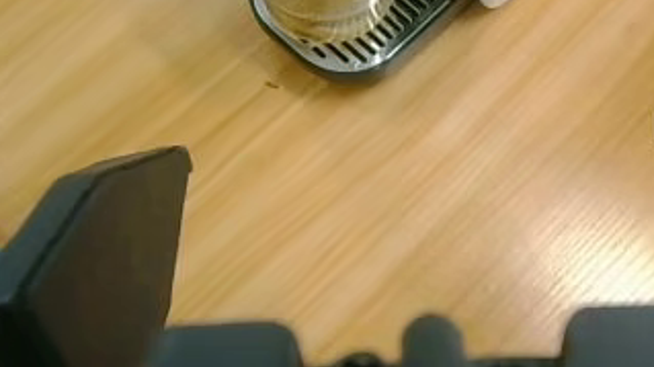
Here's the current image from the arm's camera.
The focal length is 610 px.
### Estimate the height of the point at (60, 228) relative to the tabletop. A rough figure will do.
20 cm

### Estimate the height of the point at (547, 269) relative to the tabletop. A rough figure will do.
0 cm

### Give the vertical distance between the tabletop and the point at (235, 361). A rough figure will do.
22 cm

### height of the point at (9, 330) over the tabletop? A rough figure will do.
20 cm

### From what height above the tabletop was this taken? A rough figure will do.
28 cm

